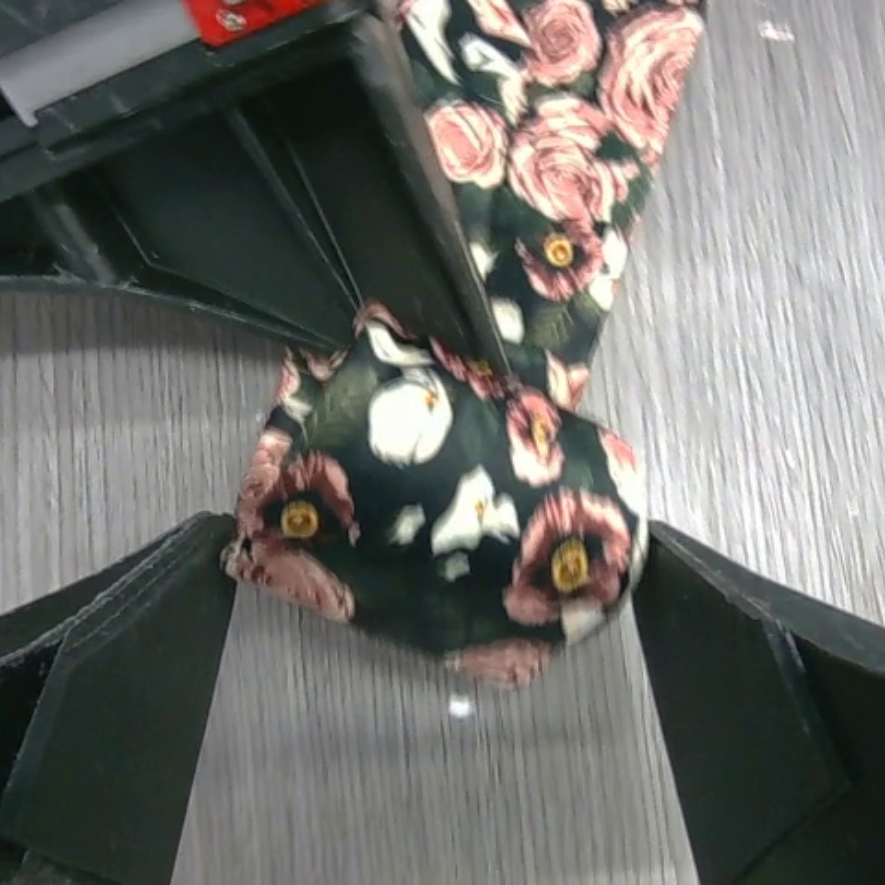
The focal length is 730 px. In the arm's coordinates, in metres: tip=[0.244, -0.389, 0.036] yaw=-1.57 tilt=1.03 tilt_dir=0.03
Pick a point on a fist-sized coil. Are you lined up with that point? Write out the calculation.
Fist-sized coil: at (439, 526)
Where the gripper would land if it went straight down: (433, 535)
Gap right in the image: about 0.002 m
Gap up in the image: about 0.001 m
Image right, in the arm's axes = (cos(yaw), sin(yaw)) = (cos(-1.57), sin(-1.57)) = (0.001, -1.000)
Image up, in the arm's axes = (-sin(yaw), cos(yaw)) = (1.000, 0.001)
Move = gap right * image right + gap up * image up = 0.002 * (0.001, -1.000) + 0.001 * (1.000, 0.001) = (0.001, -0.002) m
Goal = tip + move = (0.244, -0.389) + (0.001, -0.002) = (0.245, -0.391) m
Distance to move = sqrt(0.001^2 + (-0.002)^2) = 0.002 m
Lined up (within 0.02 m)? 0.002 < 0.02, so yes
